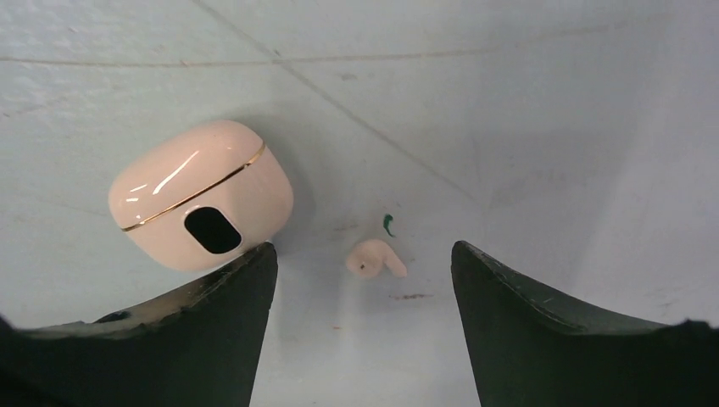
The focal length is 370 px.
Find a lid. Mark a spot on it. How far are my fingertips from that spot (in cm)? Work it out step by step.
Where the fingertips would meet: at (360, 247), depth ≈ 14.9 cm
Lid: at (201, 156), depth ≈ 10.8 cm
Forward = object depth - fingertip depth = 10.8 - 14.9 = -4.1 cm
Right of the fingertips ≈ -4.7 cm
Down from the fingertips ≈ -3.2 cm
Distance = sqrt(forward^2 + right^2 + down^2) = sqrt((-4.1)^2 + (-4.7)^2 + (-3.2)^2) = 7.0 cm
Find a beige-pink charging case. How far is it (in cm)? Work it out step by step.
Pixel: (201, 198)
Edge pixels: (132, 239), (274, 157)
Span in pixels = sqrt((274 - 132)^2 + (239 - 157)^2) = 164 px
Actual span ≈ 5.0 cm
Depth = focal length * actual span / span in pixels = 370 * 5.0 / 164 = 11.3 cm
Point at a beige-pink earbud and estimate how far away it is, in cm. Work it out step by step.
Pixel: (373, 253)
Edge pixels: (375, 239), (376, 275)
Span in pixels = sqrt((376 - 375)^2 + (275 - 239)^2) = 36 px
Actual span ≈ 1.5 cm
Depth = focal length * actual span / span in pixels = 370 * 1.5 / 36 = 15.4 cm
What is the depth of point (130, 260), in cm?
14.1
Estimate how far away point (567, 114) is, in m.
0.151
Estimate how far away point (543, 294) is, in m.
0.088
